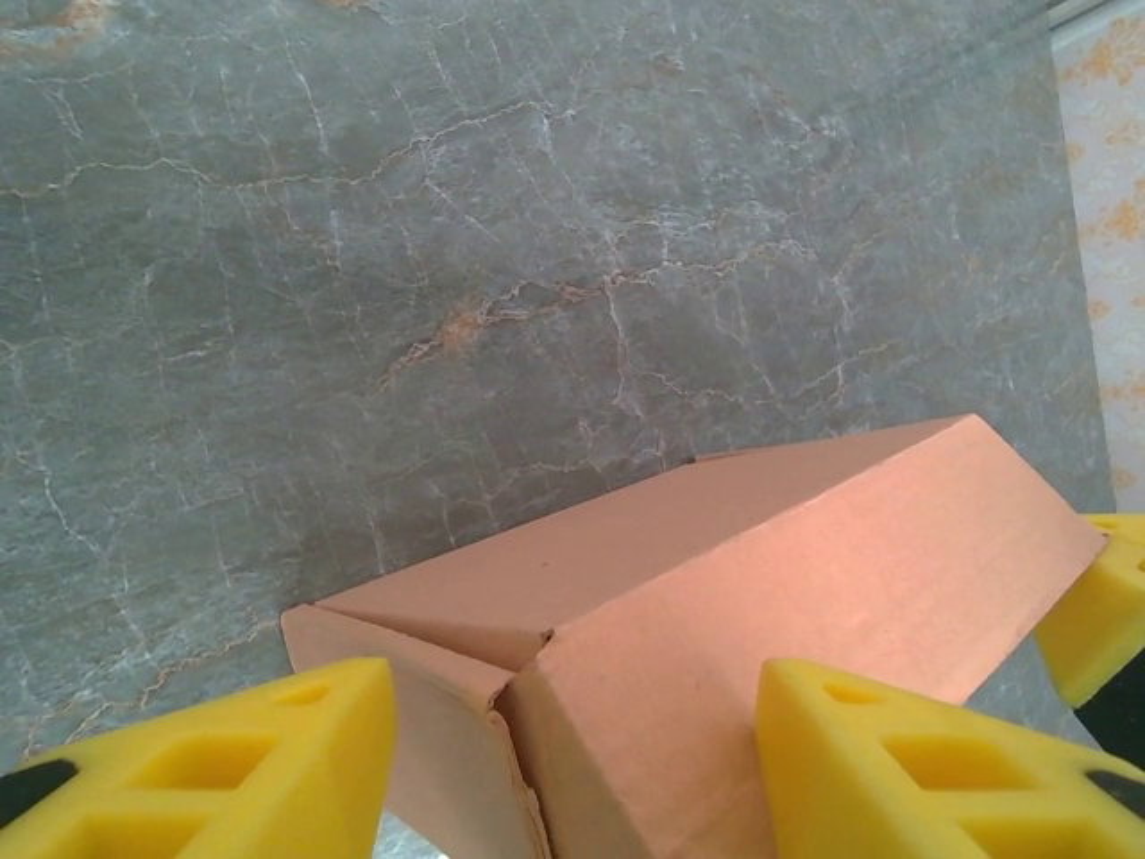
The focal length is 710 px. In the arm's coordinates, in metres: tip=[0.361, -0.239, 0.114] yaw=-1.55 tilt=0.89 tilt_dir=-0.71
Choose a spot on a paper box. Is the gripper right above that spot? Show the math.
Paper box: at (578, 654)
Spot straight below the gripper: (572, 691)
Offset right in the picture ≈ -0.001 m
Offset up in the picture ≈ 0.005 m
Picture right, in the arm's axes = (cos(yaw), sin(yaw)) = (cos(-1.55), sin(-1.55)) = (0.021, -1.000)
Picture up, in the arm's axes = (-sin(yaw), cos(yaw)) = (1.000, 0.021)
Move = offset right × picture right + offset up × picture up = -0.001 × (0.021, -1.000) + 0.005 × (1.000, 0.021) = (0.005, 0.001) m
New position = tip + move = (0.361, -0.239) + (0.005, 0.001) = (0.366, -0.238) m
Length of the move = √(0.005² + 0.001²) = 0.005 m
Lined up (within 0.02 m)? 0.005 < 0.02, so yes
